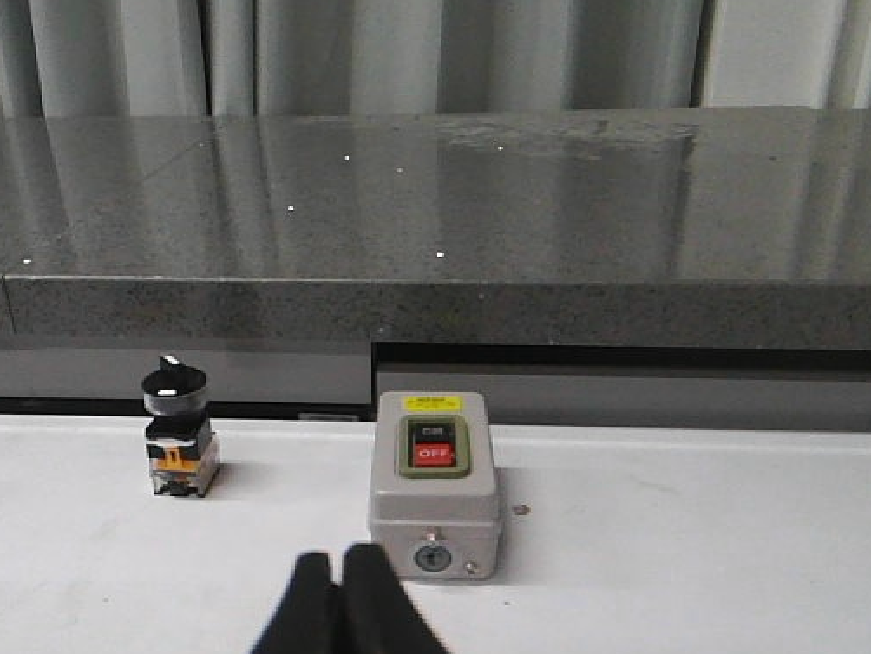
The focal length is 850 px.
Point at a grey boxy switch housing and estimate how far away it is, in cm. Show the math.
Location: (436, 521)
Endpoints: (372, 485), (497, 485)
Apparent span = 497 - 372 = 125 px
Real span ~ 5.5 cm
Distance from the camera = focal length * real span / apparent span = 850 * 5.5 / 125 = 37.4 cm
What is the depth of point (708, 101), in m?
1.007
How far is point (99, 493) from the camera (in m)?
0.475
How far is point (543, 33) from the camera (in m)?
1.023
